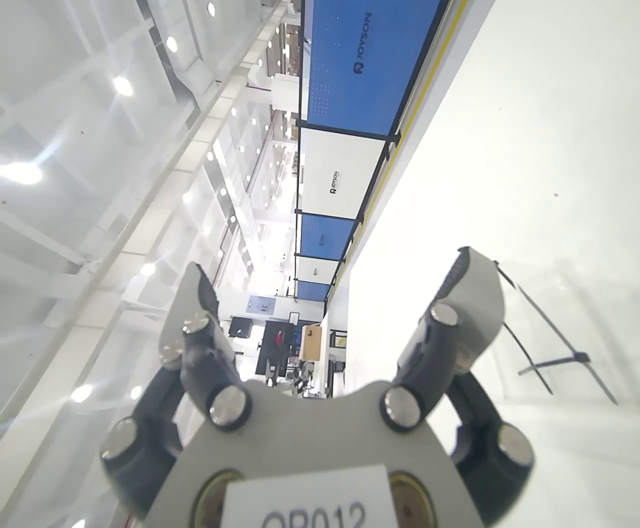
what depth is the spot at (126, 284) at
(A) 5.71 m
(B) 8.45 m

A

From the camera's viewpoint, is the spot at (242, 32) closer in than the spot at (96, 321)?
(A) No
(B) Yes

A

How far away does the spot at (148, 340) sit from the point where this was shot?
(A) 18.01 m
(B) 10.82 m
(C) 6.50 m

C

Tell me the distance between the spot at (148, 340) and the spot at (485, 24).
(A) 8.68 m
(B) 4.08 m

A

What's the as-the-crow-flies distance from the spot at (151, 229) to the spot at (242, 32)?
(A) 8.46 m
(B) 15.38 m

A

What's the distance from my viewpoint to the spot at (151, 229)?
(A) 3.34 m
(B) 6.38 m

B

